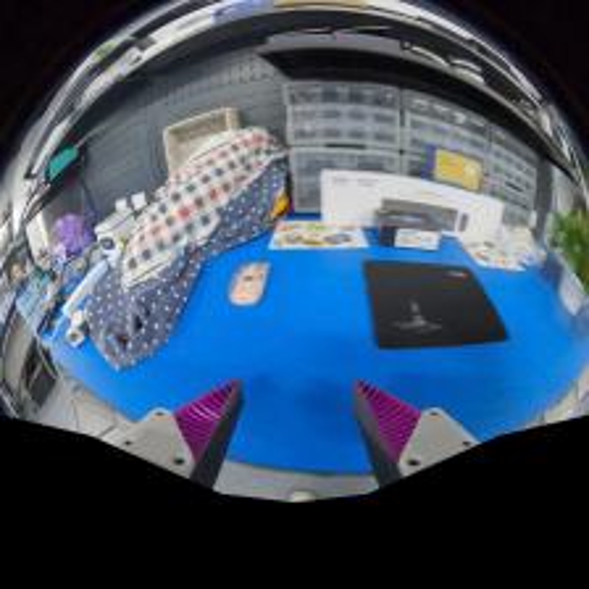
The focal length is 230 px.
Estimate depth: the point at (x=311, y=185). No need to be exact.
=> 0.56 meters
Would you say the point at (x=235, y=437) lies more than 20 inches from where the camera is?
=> no
